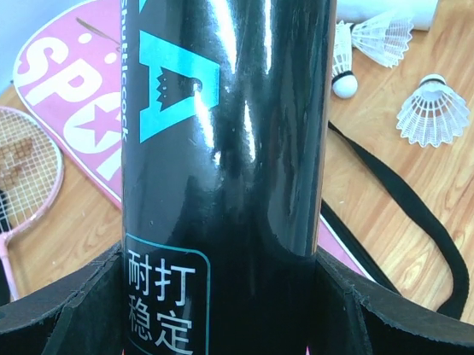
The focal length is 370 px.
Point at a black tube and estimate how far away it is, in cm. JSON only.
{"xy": [225, 55], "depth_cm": 8.6}
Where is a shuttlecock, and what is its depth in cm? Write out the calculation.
Position in the image: (434, 112)
Opposite edges: (414, 143), (453, 91)
Apparent size = √((453 − 414)² + (143 − 91)²) = 65 px
Actual size ≈ 6.0 cm
Depth = focal length × actual size / apparent size = 370 × 6.0 / 65 = 34.2 cm
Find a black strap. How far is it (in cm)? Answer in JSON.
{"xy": [391, 180], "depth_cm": 36.3}
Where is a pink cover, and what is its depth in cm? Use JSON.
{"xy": [67, 72], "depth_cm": 54.1}
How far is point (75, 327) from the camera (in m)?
0.082
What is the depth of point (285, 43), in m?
0.088
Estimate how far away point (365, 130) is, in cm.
40.1
